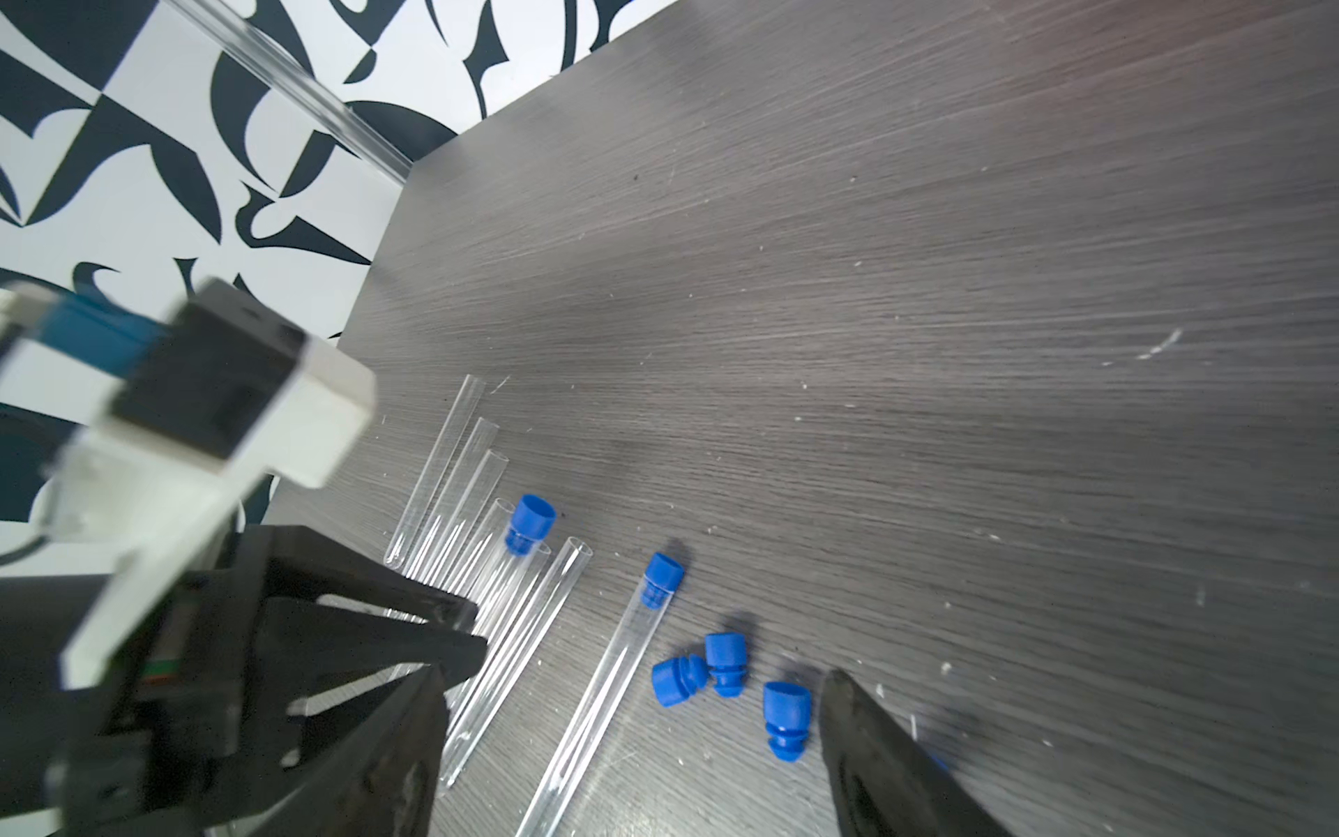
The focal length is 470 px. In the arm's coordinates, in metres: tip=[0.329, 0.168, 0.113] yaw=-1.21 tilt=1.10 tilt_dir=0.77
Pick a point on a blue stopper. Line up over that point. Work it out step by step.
Blue stopper: at (788, 702)
Going straight down, the gripper lands at: (814, 692)
Offset right in the picture ≈ -0.008 m
Offset up in the picture ≈ -0.002 m
Picture right, in the arm's axes = (cos(yaw), sin(yaw)) = (cos(-1.21), sin(-1.21)) = (0.353, -0.936)
Picture up, in the arm's axes = (-sin(yaw), cos(yaw)) = (0.936, 0.353)
Move = offset right × picture right + offset up × picture up = -0.008 × (0.353, -0.936) + (-0.002) × (0.936, 0.353) = (-0.005, 0.007) m
New position = tip + move = (0.329, 0.168) + (-0.005, 0.007) = (0.324, 0.175) m
Length of the move = √((-0.005)² + 0.007²) = 0.009 m
Lined up already (within 0.02 m)? 0.009 < 0.02, so yes
